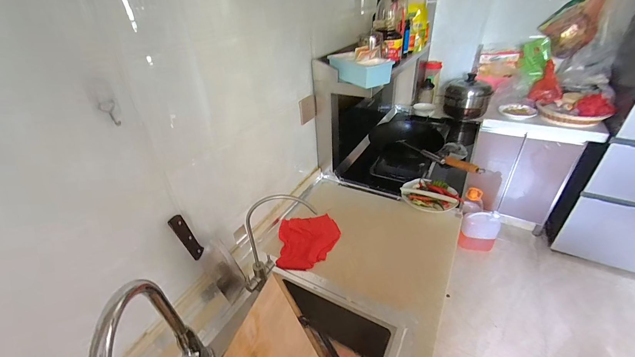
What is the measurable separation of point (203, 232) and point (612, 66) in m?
2.052

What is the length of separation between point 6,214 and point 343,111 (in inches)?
46.02

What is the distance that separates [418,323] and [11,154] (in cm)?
85.1

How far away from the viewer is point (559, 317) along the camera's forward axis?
1.385 m

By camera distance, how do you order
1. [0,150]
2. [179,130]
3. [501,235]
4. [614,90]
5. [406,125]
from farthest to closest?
1. [501,235]
2. [614,90]
3. [406,125]
4. [179,130]
5. [0,150]

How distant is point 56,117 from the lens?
0.440 meters

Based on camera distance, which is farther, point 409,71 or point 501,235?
point 501,235

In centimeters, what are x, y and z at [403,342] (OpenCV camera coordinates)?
(19.6, 37.7, 63.4)

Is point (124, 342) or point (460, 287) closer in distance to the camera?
point (124, 342)

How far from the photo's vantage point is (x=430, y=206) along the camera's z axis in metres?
0.999

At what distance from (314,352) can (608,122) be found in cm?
181.8

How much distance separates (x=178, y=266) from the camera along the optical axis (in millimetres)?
655

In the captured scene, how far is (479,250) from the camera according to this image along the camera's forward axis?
163.0 centimetres

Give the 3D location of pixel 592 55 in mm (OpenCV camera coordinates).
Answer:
(1508, -677, 1517)

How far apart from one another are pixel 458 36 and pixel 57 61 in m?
1.827

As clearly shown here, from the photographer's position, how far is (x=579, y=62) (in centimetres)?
158.8

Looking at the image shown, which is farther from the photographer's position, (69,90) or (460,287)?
(460,287)

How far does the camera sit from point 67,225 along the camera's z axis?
19.58 inches

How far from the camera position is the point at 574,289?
4.744ft

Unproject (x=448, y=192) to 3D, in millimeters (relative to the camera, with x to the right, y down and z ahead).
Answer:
(474, 52, 997)

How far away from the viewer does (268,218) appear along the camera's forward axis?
0.945 m

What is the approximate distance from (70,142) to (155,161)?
0.467ft

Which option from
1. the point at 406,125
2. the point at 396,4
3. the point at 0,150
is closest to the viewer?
the point at 0,150
